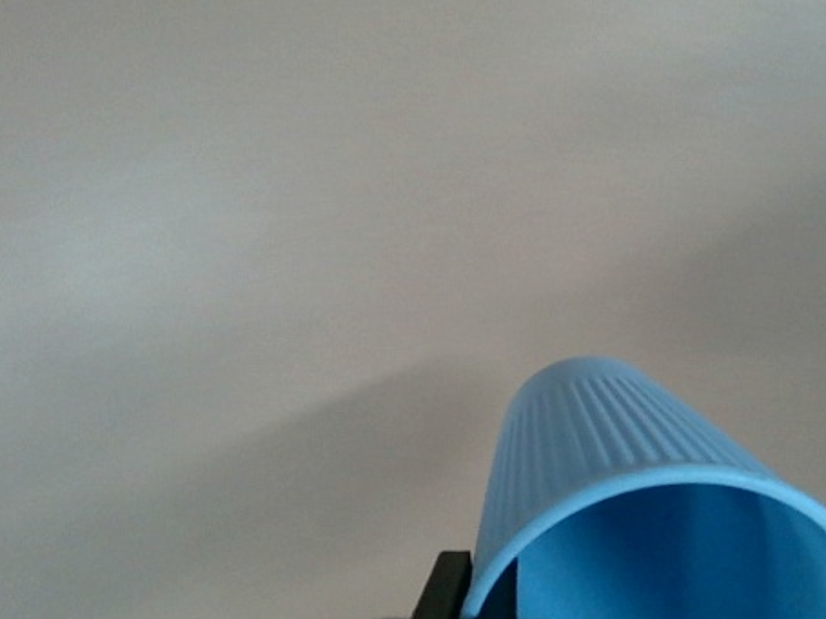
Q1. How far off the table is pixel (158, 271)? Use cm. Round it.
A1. 0 cm

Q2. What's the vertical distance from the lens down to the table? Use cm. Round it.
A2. 34 cm

